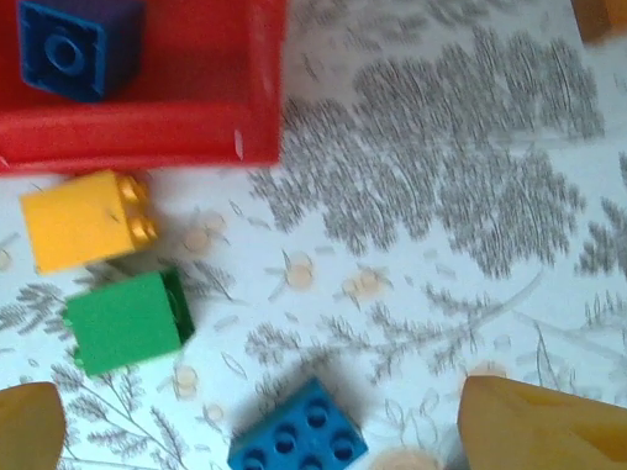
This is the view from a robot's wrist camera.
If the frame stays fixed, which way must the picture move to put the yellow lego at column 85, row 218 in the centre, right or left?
Right.

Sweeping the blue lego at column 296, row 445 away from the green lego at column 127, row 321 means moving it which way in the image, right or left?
Right.

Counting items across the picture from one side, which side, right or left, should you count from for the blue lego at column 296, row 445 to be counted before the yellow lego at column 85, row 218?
Right.

